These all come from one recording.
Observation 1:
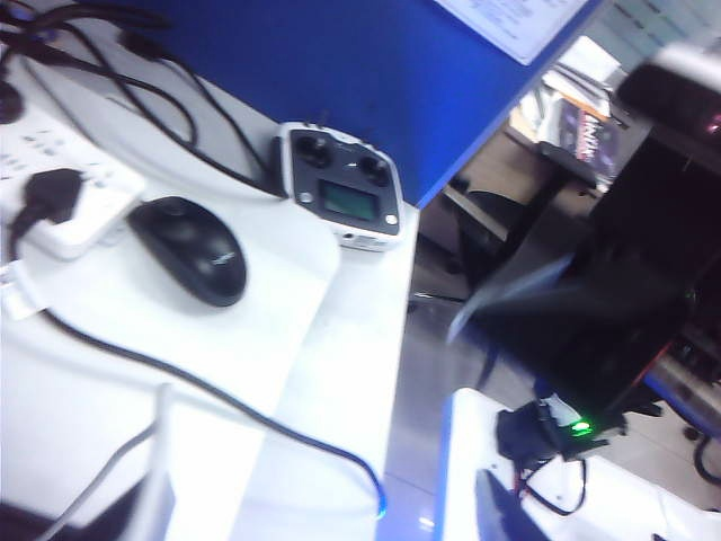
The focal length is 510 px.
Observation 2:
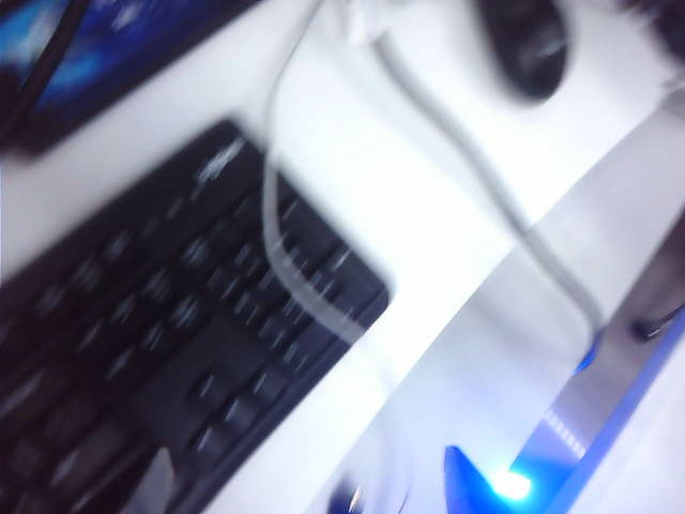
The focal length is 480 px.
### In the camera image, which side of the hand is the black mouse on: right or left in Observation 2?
right

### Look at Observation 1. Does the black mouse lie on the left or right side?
left

